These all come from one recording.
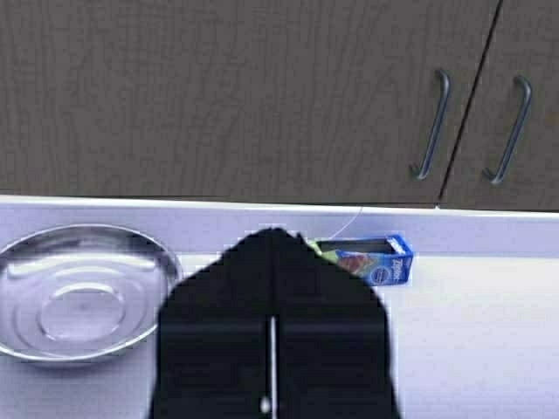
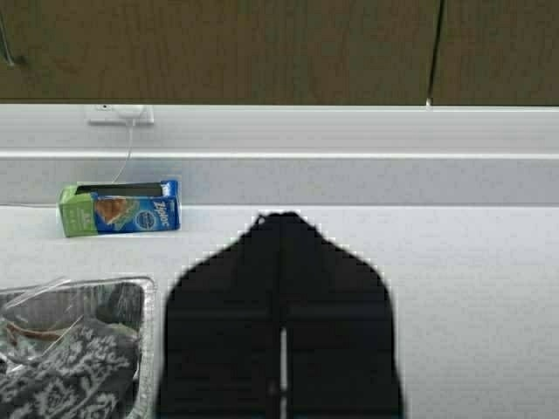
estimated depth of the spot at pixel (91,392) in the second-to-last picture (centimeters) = 71
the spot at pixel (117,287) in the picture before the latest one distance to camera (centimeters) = 85
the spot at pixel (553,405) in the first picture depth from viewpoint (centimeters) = 78
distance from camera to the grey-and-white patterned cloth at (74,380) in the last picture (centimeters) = 59
